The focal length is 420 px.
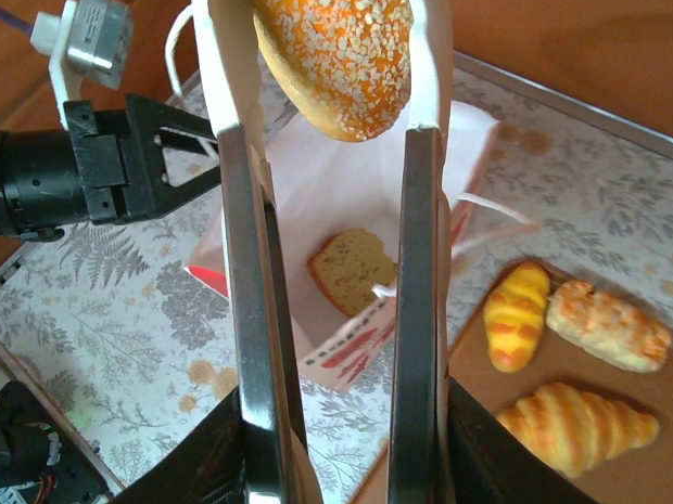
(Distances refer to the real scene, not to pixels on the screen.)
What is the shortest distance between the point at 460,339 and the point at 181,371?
13.20 inches

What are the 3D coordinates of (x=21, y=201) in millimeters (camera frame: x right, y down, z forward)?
(-173, -28, 229)

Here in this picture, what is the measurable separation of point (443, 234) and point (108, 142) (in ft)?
0.646

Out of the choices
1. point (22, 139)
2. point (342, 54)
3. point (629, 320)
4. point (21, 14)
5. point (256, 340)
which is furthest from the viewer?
point (21, 14)

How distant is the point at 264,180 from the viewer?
9.5cm

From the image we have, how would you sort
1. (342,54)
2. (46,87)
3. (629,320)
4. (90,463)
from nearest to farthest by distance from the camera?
(342,54)
(629,320)
(90,463)
(46,87)

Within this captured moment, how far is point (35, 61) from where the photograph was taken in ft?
1.839

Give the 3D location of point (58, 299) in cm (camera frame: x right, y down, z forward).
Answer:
(-38.9, 6.7, 58.3)

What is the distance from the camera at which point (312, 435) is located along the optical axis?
46.3cm

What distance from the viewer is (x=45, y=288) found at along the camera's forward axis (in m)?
0.593

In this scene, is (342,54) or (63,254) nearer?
(342,54)

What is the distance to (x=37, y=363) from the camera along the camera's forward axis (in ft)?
1.805

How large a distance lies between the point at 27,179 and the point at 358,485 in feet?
1.313

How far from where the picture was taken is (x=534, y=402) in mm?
408

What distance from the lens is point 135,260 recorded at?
587mm

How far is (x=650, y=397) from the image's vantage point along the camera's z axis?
16.55 inches

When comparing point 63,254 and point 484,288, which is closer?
point 484,288

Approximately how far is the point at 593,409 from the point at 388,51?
1.327 ft

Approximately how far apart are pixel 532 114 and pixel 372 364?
1.310 feet

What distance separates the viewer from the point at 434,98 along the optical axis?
0.315 feet

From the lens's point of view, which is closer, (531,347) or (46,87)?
(531,347)

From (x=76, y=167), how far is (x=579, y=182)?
0.537 metres

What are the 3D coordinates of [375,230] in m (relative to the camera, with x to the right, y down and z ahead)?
(0.044, -0.025, 0.482)
